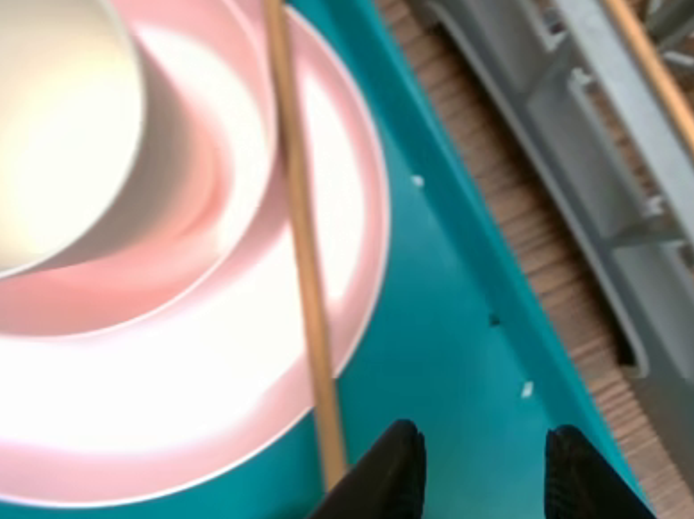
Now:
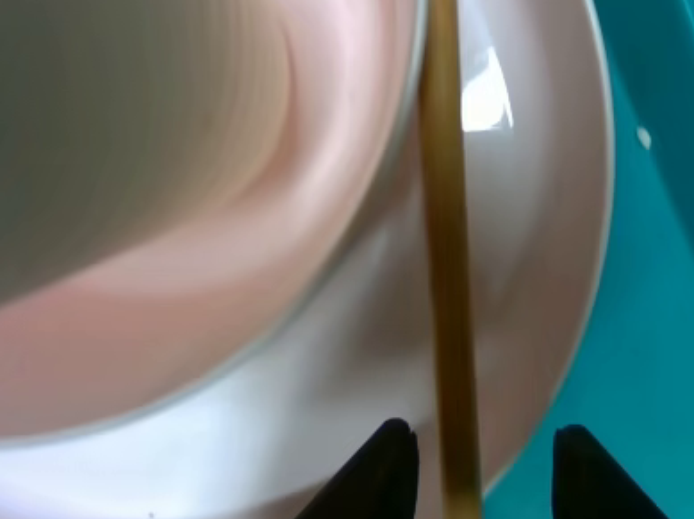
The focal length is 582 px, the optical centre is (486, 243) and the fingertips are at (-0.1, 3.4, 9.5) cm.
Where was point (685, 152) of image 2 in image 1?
[440, 189]
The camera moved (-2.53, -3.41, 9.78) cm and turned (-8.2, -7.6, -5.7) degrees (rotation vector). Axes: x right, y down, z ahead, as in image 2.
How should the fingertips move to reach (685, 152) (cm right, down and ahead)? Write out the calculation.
Match in image 1: (440, 189)
Lens distortion: small
Corrected for the turn = (440, 189) rotated by (8.2, 7.6, 5.7) degrees = (527, 103)
Shift in x = 527 - 685 = -158 px
Pixels from centre = 527 - 486 = 41 px
Depth = (focal length × move right - pixels from centre × move ahead) / shift = (582 × (-2.53) - 41 × 9.78) / (-158) = (-1472.46 - 400.98) / (-158) = -1873.44 / (-158) = 11.9 cm
Right of the camera = (x - centre x) × depth / focal length = (685 - 486) × 11.9 / 582 = 4.1 cm
Down from the camera = (y - centre y) × depth / focal length = (152 - 243) × 11.9 / 582 = -1.9 cm
From the fingertips = (right, down, depth) - fingertips = (4.1, -1.9, 11.9) - (-0.1, 3.4, 9.5) = (4.2, -5.3, 2.4) cm
Between the fingers? no
